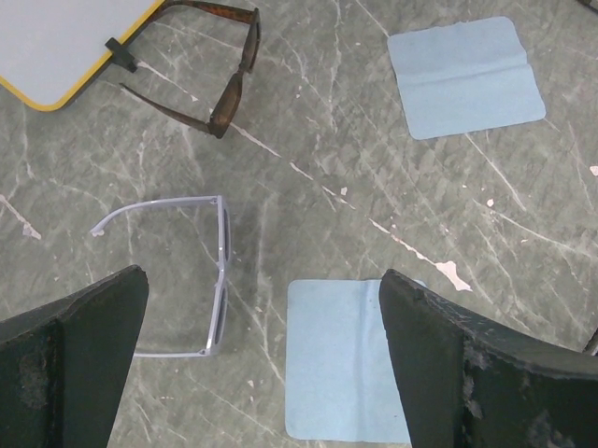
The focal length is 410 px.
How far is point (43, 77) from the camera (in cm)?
43.0
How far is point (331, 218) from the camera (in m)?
0.404
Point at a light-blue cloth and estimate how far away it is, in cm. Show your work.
Location: (469, 91)
Edge pixels: (399, 90), (529, 65)
Size in pixels = sqrt((529 - 399)^2 + (90 - 65)^2) = 132 px
True size: about 14.0 cm
Depth = focal length * true size / size in pixels = 410 * 14.0 / 132 = 43.5 cm
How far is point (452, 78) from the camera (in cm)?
43.1
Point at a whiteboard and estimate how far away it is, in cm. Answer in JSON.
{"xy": [35, 41], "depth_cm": 41.6}
